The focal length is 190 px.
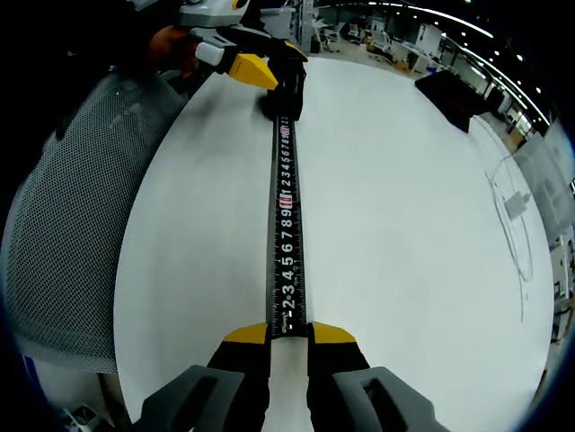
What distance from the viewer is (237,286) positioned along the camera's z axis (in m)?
0.140

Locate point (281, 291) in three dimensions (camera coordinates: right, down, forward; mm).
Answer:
(-5, 39, 116)

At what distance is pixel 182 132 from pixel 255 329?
265mm

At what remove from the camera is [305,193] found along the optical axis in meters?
0.174

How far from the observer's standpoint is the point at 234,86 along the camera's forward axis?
0.896 feet

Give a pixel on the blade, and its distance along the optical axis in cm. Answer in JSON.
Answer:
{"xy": [286, 234], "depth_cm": 14.5}

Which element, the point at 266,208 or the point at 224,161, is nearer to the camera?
the point at 266,208

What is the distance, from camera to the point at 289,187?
167 mm

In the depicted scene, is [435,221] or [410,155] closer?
[435,221]

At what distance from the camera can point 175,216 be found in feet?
0.535

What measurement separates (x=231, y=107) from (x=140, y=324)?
30.1 centimetres

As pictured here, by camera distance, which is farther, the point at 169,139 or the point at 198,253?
the point at 169,139

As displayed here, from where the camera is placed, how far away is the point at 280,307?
111mm

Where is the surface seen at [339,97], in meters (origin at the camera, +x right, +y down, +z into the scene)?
(0.084, -0.219, 0.255)

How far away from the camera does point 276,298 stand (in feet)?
0.372

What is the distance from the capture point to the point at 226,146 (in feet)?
0.658

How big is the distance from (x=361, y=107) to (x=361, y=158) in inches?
5.14

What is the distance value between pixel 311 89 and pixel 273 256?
0.296 m
